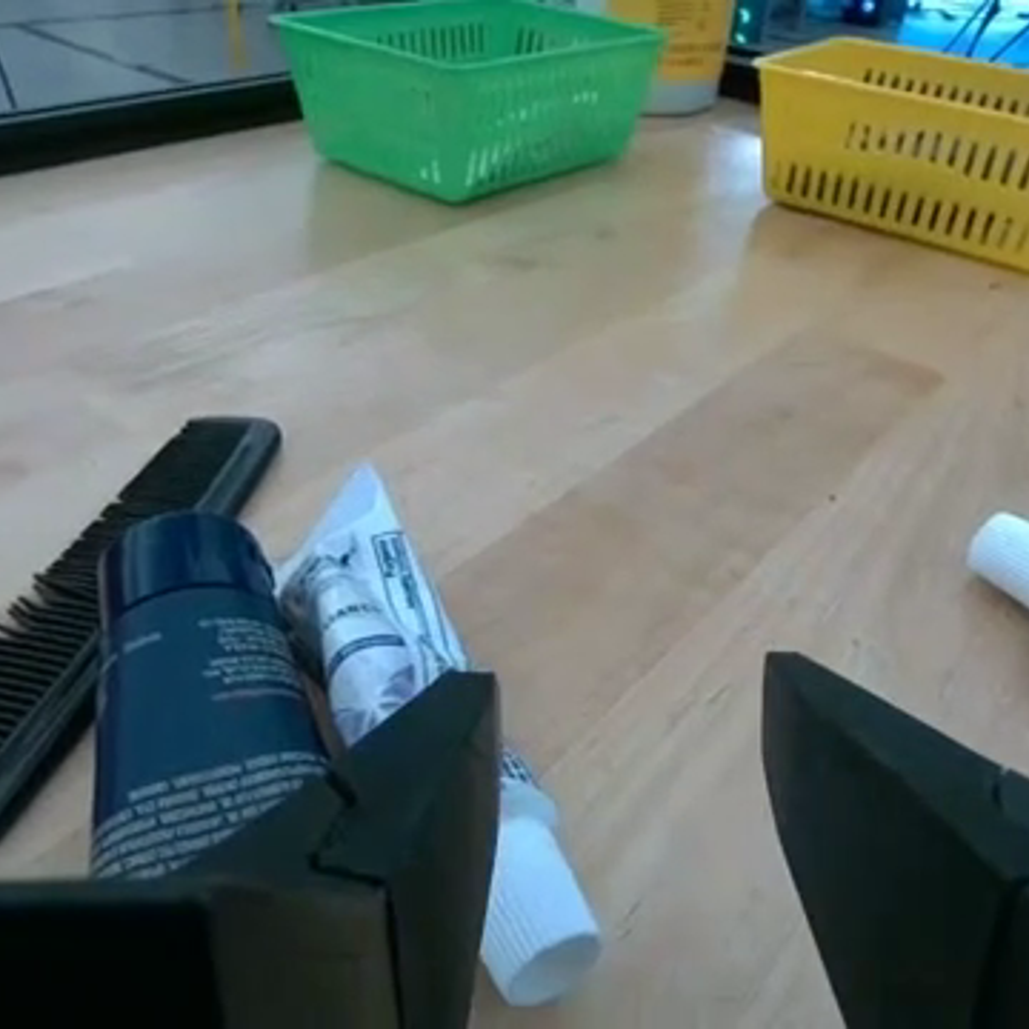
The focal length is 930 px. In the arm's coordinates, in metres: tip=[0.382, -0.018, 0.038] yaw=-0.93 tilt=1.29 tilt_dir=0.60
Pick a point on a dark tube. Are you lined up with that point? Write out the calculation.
Dark tube: at (198, 696)
Spot straight below the gripper: (582, 848)
Gap right in the picture ~ -0.057 m
Gap up in the picture ~ 0.017 m
Picture right, in the arm's axes = (cos(yaw), sin(yaw)) = (cos(-0.93), sin(-0.93)) = (0.598, -0.802)
Picture up, in the arm's axes = (-sin(yaw), cos(yaw)) = (0.802, 0.598)
Move = gap right * picture right + gap up * picture up = -0.057 * (0.598, -0.802) + 0.017 * (0.802, 0.598) = (-0.020, 0.056) m
Goal = tip + move = (0.382, -0.018) + (-0.020, 0.056) = (0.362, 0.038) m
Distance to move = sqrt((-0.020)**2 + 0.056**2) = 0.059 m
Lined up (within 0.02 m)? 0.059 >= 0.02, so no
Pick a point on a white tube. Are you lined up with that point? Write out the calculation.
White tube: at (381, 635)
Spot straight below the gripper: (582, 848)
Gap right in the picture ~ -0.032 m
Gap up in the picture ~ 0.032 m
Picture right, in the arm's axes = (cos(yaw), sin(yaw)) = (cos(-0.93), sin(-0.93)) = (0.598, -0.802)
Picture up, in the arm's axes = (-sin(yaw), cos(yaw)) = (0.802, 0.598)
Move = gap right * picture right + gap up * picture up = -0.032 * (0.598, -0.802) + 0.032 * (0.802, 0.598) = (0.007, 0.045) m
Goal = tip + move = (0.382, -0.018) + (0.007, 0.045) = (0.389, 0.027) m
Distance to move = sqrt(0.007**2 + 0.045**2) = 0.046 m
Lined up (within 0.02 m)? 0.046 >= 0.02, so no
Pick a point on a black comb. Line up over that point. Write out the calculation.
Black comb: at (47, 664)
Spot straight below the gripper: (582, 848)
Gap right in the picture ~ -0.093 m
Gap up in the picture ~ 0.041 m
Picture right, in the arm's axes = (cos(yaw), sin(yaw)) = (cos(-0.93), sin(-0.93)) = (0.598, -0.802)
Picture up, in the arm's axes = (-sin(yaw), cos(yaw)) = (0.802, 0.598)
Move = gap right * picture right + gap up * picture up = -0.093 * (0.598, -0.802) + 0.041 * (0.802, 0.598) = (-0.023, 0.099) m
Goal = tip + move = (0.382, -0.018) + (-0.023, 0.099) = (0.359, 0.081) m
Distance to move = sqrt((-0.023)**2 + 0.099**2) = 0.102 m
Lined up before the move (within 0.02 m)? 0.102 >= 0.02, so no
